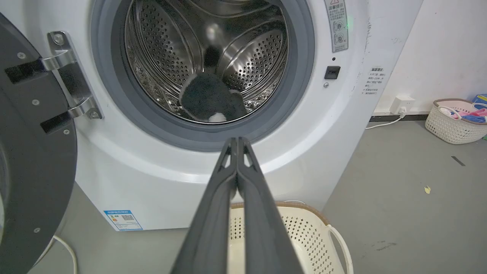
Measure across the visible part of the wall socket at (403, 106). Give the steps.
Real size ≈ 10.2 cm
Edge pixels: (393, 101), (410, 109)
Size in pixels = √((410 - 393)² + (109 - 101)²) = 19 px
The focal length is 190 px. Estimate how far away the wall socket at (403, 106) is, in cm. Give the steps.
Depth = focal length · real size / size in pixels = 190 · 10.2 / 19 = 102.0 cm
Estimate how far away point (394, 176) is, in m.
0.740
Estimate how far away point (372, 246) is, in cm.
52.7
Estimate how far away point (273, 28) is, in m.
0.593
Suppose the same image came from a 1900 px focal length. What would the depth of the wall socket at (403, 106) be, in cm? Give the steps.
Depth = focal length · real size / size in pixels = 1900 · 10.2 / 19 = 1020.0 cm
